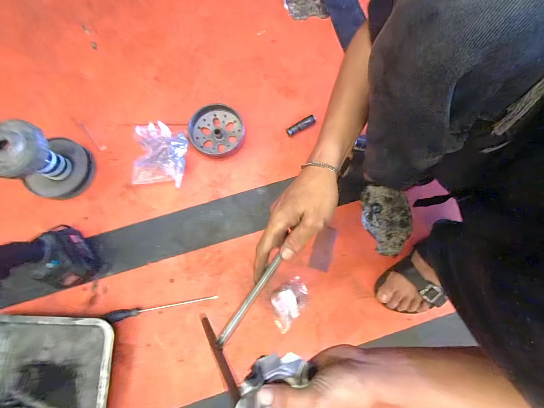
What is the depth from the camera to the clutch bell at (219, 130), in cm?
58.6
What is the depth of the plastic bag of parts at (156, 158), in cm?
55.0
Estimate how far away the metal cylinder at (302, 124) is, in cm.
59.3
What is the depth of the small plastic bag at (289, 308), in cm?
51.0
